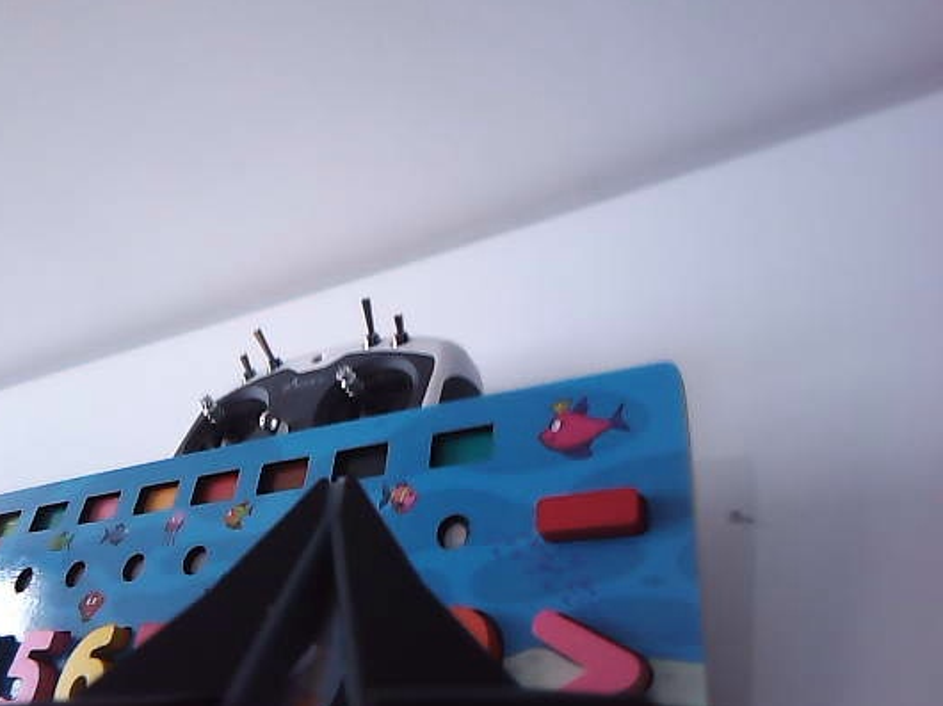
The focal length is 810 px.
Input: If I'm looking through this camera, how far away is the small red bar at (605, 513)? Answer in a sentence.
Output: The depth of the small red bar at (605, 513) is 24.8 centimeters.
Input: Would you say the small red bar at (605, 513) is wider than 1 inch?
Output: No
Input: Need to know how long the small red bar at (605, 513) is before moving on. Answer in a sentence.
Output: In real life, the small red bar at (605, 513) is about 3.4 centimeters long.
